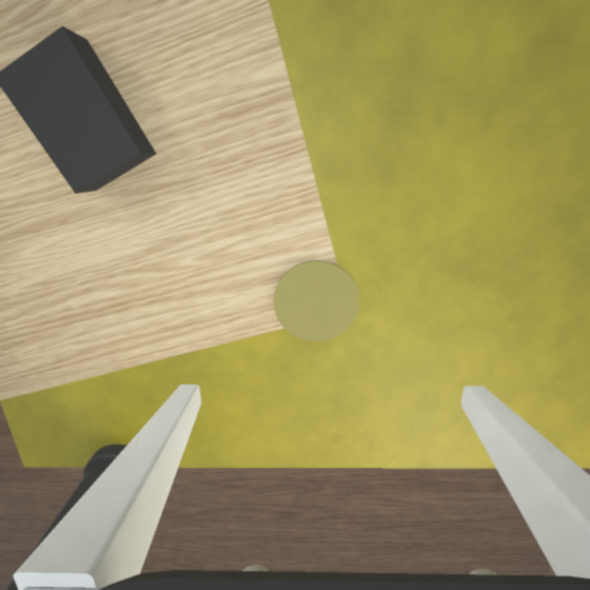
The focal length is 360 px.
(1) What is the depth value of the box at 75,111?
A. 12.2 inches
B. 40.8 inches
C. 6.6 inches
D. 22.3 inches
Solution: A. 12.2 inches
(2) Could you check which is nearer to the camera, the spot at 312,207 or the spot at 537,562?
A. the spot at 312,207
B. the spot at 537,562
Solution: A. the spot at 312,207
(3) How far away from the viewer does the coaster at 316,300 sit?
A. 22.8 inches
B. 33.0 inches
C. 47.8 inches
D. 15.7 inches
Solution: D. 15.7 inches
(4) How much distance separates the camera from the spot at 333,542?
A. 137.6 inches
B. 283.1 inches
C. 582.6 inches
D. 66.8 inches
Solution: D. 66.8 inches
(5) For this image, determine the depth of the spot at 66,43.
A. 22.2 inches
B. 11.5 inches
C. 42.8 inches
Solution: B. 11.5 inches
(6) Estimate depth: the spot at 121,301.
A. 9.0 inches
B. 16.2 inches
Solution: B. 16.2 inches
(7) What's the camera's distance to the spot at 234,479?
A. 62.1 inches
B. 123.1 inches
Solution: A. 62.1 inches
